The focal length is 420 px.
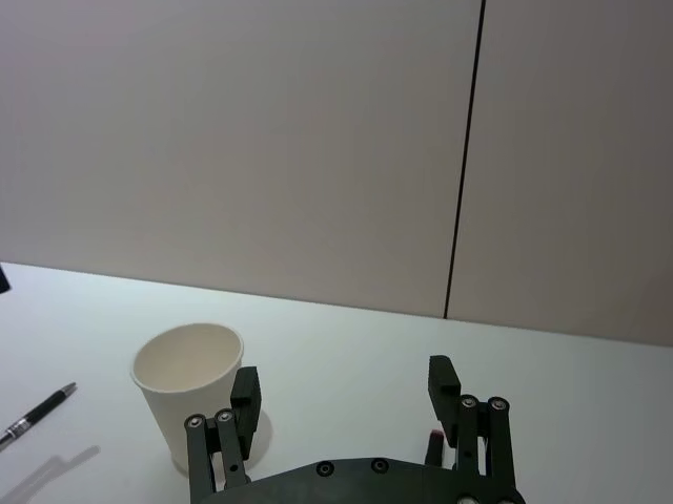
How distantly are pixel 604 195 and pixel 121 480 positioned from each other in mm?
558

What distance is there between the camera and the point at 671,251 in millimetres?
449

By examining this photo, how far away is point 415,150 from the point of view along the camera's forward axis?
475 mm

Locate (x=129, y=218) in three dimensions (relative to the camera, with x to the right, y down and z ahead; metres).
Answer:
(-0.314, -0.052, 0.635)

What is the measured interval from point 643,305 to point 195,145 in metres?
0.59

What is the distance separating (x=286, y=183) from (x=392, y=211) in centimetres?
14.2

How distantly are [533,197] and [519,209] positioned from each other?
1.9 cm

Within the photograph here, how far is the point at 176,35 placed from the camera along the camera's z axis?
0.49 meters

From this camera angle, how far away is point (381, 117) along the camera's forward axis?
46.9 centimetres

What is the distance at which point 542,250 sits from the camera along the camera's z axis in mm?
488

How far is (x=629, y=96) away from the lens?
15.60 inches

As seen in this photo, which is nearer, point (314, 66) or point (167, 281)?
point (314, 66)

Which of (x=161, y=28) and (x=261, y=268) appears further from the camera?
(x=261, y=268)

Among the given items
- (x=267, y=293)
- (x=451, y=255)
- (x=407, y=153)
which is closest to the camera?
(x=407, y=153)

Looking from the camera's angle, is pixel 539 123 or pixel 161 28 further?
pixel 161 28

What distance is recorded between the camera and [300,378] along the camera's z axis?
0.47 meters

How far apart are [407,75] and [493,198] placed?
0.557 ft

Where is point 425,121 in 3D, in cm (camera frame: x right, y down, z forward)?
(10.1, -14.6, 45.8)

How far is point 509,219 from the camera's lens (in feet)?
1.58

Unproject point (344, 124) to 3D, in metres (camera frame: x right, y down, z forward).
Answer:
(0.012, -0.150, 0.484)

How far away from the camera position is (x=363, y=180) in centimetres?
50.8

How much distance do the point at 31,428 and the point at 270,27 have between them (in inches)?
19.60

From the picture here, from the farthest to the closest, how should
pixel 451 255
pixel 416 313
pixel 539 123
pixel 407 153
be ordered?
pixel 416 313
pixel 451 255
pixel 407 153
pixel 539 123
